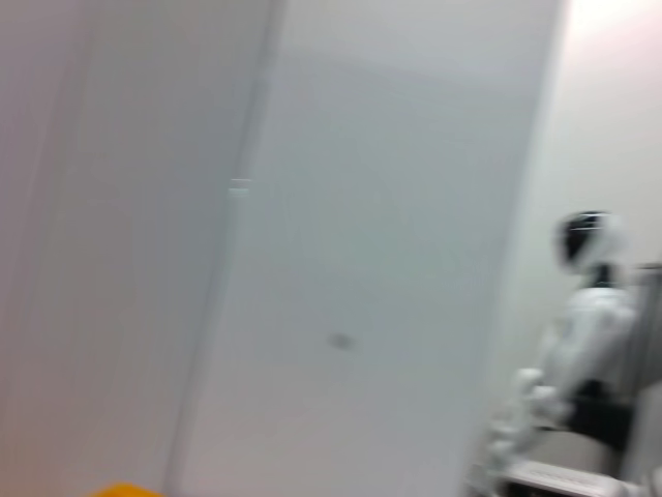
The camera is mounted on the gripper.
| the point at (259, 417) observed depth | 91 cm. |
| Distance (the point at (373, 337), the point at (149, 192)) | 36 cm. |
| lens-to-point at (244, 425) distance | 92 cm. |
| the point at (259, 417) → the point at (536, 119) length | 57 cm. |
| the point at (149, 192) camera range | 78 cm. |
